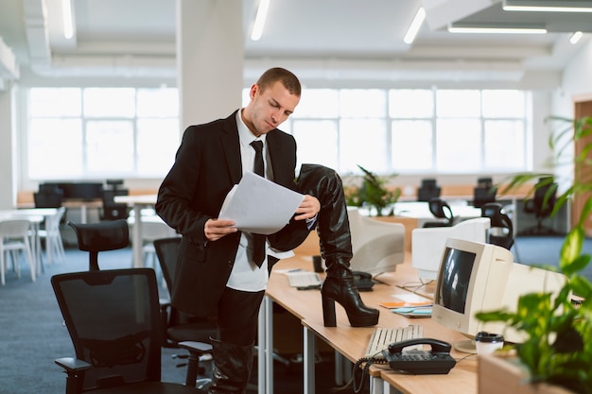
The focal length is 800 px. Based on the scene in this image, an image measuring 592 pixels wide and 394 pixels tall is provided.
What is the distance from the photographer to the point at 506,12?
302 inches

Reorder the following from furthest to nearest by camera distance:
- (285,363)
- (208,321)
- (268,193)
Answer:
(285,363)
(208,321)
(268,193)

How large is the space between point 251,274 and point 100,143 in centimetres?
1304

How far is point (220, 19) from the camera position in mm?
6797

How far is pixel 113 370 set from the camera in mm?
3213

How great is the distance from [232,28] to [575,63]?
10521 mm

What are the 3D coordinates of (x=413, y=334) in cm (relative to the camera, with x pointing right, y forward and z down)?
(43, 290, 50)

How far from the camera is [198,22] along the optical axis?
6762 mm

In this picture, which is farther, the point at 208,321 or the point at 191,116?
the point at 191,116

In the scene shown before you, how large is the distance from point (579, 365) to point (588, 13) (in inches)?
259

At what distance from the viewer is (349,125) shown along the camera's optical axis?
53.4 ft

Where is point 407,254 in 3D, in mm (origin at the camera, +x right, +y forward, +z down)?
(838, 6051, 435)

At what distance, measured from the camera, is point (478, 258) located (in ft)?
9.05

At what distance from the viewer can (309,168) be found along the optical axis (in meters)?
3.08

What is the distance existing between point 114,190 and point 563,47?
8.57 meters

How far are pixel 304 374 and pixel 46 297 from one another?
20.2 ft

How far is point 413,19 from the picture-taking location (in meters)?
13.2

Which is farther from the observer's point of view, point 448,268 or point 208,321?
point 208,321

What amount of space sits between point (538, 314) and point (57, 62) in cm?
1328

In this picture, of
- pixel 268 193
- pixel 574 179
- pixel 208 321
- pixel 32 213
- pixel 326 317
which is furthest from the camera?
pixel 32 213

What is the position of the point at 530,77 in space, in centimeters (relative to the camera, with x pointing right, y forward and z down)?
(470, 1612, -240)

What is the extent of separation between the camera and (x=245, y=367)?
2941mm

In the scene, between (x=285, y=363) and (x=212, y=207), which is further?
(x=285, y=363)
